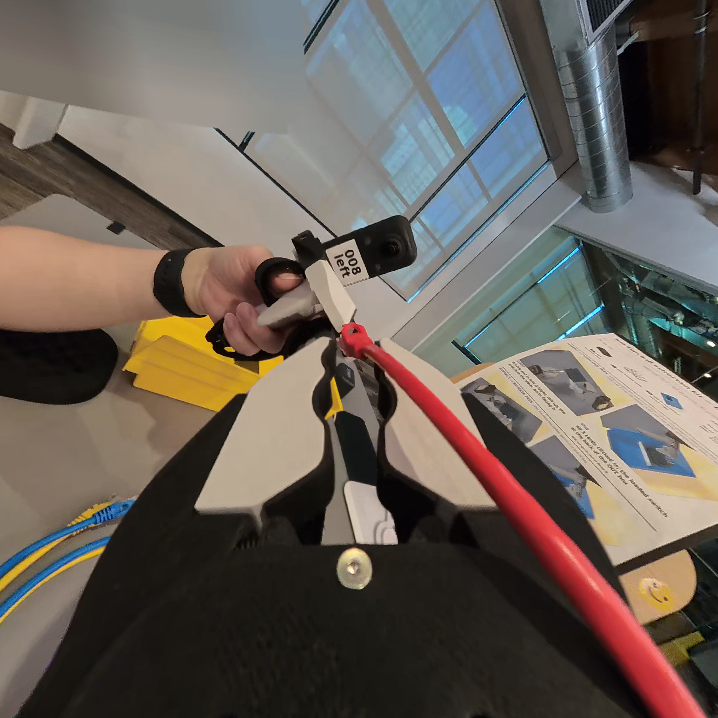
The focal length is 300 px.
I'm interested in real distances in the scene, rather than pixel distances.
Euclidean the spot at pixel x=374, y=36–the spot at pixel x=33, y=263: 2.97 m.
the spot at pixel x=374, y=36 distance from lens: 2.18 m.
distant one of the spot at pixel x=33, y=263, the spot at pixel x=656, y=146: The spot at pixel x=656, y=146.
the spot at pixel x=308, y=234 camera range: 0.21 m.
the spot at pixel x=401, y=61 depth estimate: 2.30 m.
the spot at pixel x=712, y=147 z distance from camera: 2.45 m.
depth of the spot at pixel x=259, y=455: 0.07 m.
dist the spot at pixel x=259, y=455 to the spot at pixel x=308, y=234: 0.18 m.
